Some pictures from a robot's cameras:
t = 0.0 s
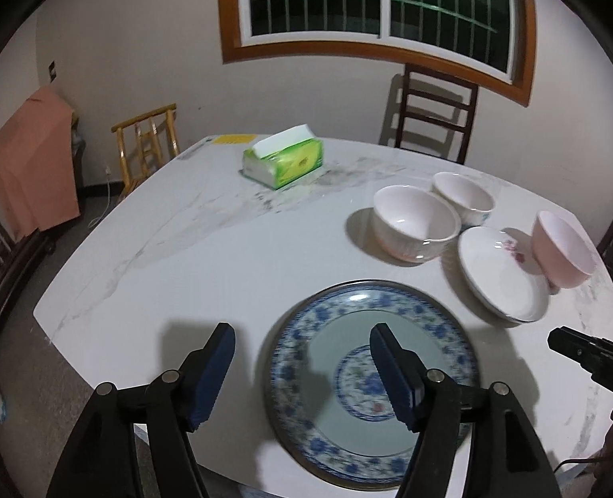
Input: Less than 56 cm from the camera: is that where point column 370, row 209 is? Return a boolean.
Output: True
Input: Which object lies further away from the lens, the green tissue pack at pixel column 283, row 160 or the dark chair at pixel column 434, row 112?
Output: The dark chair.
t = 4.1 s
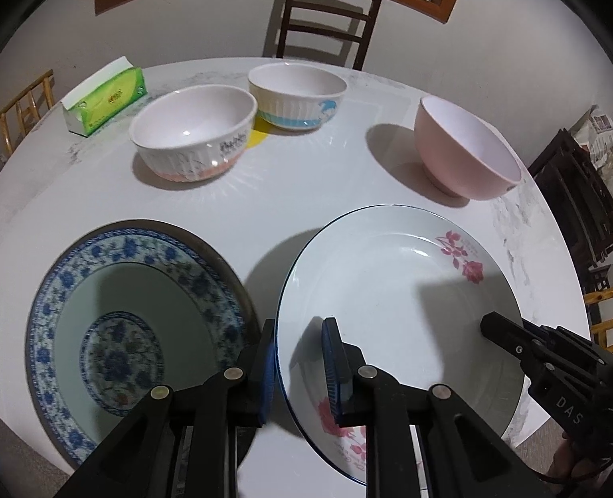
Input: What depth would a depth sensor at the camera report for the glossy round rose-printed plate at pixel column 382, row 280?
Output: 15.1 cm.
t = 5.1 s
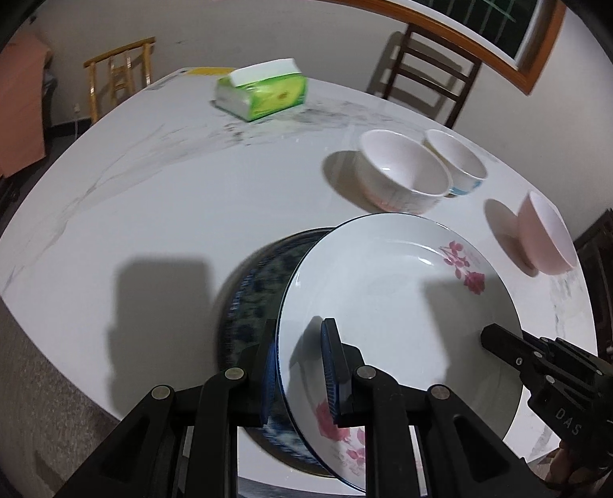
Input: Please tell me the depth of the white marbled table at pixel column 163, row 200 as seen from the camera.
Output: 23.7 cm.
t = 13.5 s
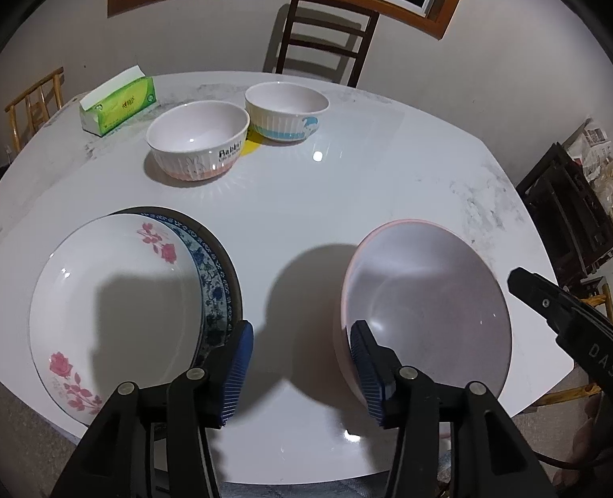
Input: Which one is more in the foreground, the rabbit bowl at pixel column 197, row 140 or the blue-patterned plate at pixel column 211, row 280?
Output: The blue-patterned plate.
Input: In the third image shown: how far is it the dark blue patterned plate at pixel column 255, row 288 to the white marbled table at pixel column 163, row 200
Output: 15.8 cm.
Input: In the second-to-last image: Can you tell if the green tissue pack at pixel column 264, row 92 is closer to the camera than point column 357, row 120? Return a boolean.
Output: True
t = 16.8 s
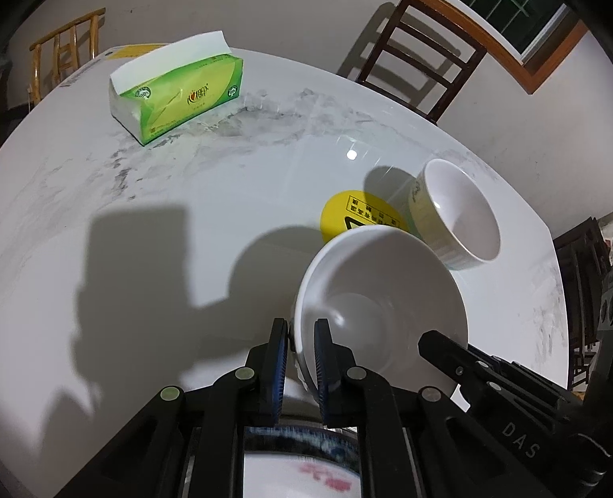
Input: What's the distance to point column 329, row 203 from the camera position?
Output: 22.4 cm.
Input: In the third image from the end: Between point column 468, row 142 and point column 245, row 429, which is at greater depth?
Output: Point column 468, row 142.
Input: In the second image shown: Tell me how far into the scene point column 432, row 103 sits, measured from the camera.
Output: 23.0 cm.
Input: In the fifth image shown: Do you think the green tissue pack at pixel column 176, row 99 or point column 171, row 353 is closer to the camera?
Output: Point column 171, row 353.
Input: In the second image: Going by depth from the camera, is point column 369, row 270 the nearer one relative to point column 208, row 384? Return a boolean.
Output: False
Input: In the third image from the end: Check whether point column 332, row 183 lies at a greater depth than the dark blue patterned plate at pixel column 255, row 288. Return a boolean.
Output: True
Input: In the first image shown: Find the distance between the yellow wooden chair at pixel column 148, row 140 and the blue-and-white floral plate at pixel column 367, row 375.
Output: 155.6 cm.
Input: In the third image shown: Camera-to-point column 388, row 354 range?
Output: 12.8 cm.
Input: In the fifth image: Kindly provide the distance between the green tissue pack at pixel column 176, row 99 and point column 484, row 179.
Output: 51.7 cm.
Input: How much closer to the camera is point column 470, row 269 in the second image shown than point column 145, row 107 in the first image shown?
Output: 95.7 cm.
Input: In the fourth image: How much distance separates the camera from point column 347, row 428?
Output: 15.5 cm.
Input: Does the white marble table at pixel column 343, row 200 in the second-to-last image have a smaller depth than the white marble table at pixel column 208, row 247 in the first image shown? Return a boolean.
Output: True
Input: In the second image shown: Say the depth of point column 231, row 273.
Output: 14.6 cm.
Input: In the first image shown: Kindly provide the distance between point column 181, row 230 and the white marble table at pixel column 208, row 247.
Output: 7.5 cm.
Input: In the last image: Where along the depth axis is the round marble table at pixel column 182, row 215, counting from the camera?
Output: 17.6 cm.
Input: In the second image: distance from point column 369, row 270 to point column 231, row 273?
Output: 8.6 cm.
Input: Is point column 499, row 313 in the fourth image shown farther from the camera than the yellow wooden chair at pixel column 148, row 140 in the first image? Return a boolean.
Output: False
